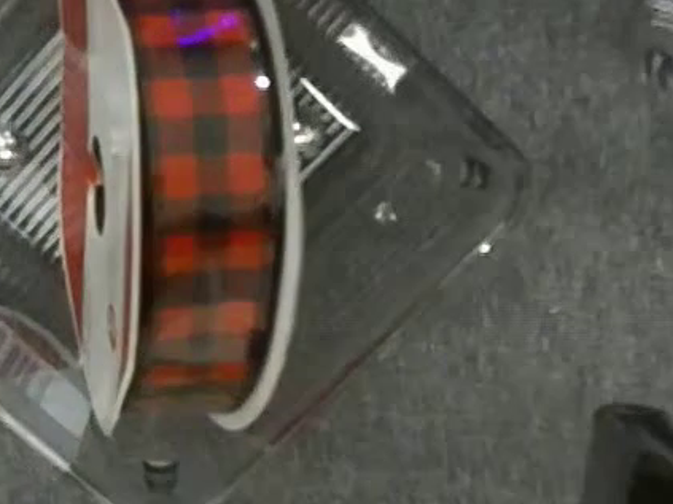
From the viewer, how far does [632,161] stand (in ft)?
0.988

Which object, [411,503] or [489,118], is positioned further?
[411,503]

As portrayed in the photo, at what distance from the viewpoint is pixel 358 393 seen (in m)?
0.307

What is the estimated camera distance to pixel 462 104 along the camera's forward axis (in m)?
0.287

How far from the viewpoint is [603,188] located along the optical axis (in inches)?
11.90

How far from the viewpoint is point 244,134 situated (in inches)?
7.38

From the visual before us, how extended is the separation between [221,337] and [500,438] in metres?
0.137

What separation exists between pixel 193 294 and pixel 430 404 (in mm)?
133

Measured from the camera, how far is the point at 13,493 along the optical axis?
0.986 ft

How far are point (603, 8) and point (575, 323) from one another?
0.075 metres

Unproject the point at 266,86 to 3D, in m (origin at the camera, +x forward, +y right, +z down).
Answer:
(0.190, -0.011, -0.026)

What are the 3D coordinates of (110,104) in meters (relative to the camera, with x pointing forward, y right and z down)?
(0.195, -0.038, -0.025)

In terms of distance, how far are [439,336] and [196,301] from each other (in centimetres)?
12.5

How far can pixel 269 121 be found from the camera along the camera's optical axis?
18.9 cm

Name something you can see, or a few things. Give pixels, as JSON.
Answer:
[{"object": "square clear container", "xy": [401, 175]}]

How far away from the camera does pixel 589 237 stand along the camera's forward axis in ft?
1.002
